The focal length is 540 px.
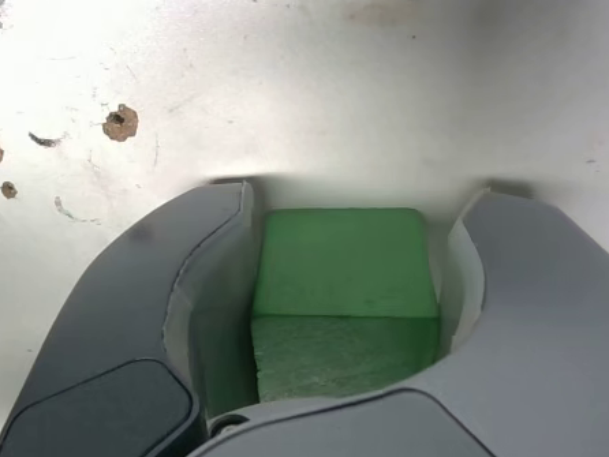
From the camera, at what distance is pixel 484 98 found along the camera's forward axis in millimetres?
125

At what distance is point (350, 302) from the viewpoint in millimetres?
114

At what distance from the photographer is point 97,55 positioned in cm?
12.0

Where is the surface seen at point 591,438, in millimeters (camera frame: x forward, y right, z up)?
(59, 30, -22)

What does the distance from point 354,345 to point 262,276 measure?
2.5cm

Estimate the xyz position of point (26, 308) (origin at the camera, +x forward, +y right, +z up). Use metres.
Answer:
(0.169, -0.093, -0.027)

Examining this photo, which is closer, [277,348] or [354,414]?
[354,414]

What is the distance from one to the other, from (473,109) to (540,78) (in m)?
0.015

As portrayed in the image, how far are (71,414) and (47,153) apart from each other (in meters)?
0.090

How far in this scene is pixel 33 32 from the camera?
0.117m

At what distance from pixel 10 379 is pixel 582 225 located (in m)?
0.198

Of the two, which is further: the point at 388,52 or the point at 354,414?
the point at 388,52

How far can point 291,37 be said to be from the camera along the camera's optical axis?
0.118m

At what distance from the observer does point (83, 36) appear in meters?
0.118

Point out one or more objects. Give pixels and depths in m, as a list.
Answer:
- green cube [343,298]: 0.115 m

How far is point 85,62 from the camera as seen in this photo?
121 millimetres

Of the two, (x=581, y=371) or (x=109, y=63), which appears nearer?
(x=581, y=371)

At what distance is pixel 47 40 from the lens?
0.387 feet
